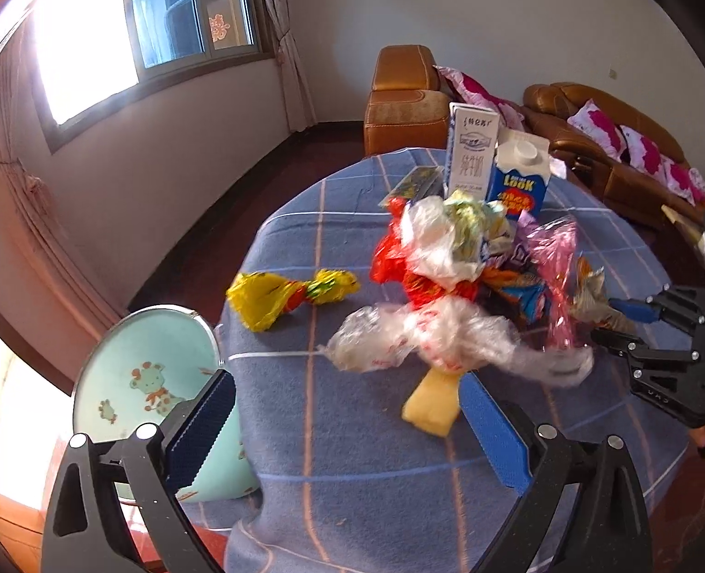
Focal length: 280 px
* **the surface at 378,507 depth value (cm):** 13
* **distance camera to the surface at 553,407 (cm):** 16
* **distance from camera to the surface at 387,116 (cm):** 95
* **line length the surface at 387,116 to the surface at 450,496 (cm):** 114
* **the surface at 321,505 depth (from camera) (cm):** 13
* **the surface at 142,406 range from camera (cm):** 29
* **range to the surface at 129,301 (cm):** 96
